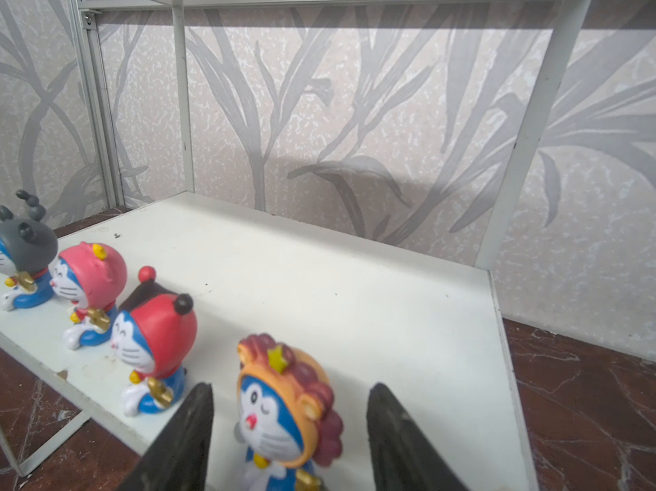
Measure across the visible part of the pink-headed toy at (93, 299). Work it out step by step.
Physical size ≈ 4.6 cm
Edges: (80, 243), (103, 342)
Apparent size = √((103 - 80)² + (342 - 243)²) = 102 px
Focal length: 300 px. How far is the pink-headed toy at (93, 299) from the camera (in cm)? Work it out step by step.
Distance from the camera = focal length · physical size / apparent size = 300 · 4.6 / 102 = 13.5 cm
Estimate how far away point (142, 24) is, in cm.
57.4
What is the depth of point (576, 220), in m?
0.402
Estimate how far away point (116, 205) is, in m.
0.753
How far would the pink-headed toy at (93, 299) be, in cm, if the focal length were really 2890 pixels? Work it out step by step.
Distance from the camera = focal length · physical size / apparent size = 2890 · 4.6 / 102 = 130.3 cm
